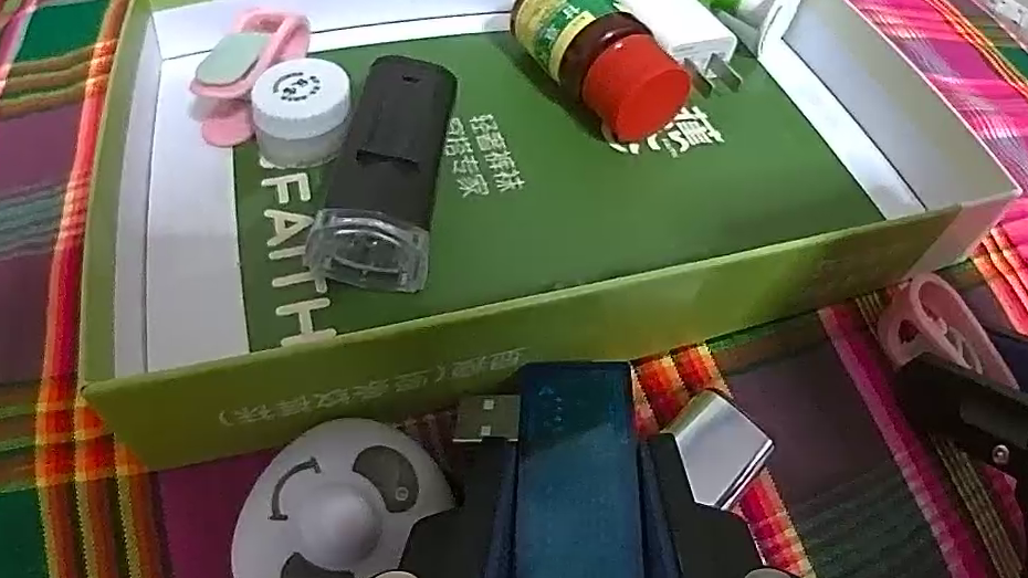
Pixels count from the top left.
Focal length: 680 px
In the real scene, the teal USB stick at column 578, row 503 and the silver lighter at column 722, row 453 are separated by 1.7 inches, point to point.
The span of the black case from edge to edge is 0.9 inches.
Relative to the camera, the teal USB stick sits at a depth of 4.2 inches.
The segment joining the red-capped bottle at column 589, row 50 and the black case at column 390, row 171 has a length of 2.8 inches.
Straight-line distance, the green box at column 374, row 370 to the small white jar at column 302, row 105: 3.2 inches.
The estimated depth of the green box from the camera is 4.5 inches.
